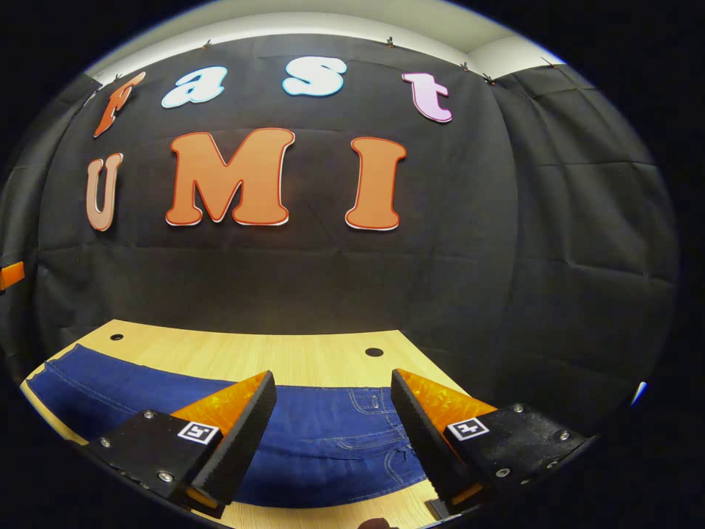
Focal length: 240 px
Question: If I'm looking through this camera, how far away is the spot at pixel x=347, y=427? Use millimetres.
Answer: 290 mm.

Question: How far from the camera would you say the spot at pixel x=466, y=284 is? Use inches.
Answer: 28.1 in, roughly.

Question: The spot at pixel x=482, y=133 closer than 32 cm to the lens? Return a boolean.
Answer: False

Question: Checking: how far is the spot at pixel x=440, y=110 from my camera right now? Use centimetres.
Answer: It's about 68.1 cm away.

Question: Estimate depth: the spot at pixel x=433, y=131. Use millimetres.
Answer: Maybe 682 mm.

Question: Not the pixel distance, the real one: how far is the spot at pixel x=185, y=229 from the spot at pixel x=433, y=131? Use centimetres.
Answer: Close to 87.9 cm.

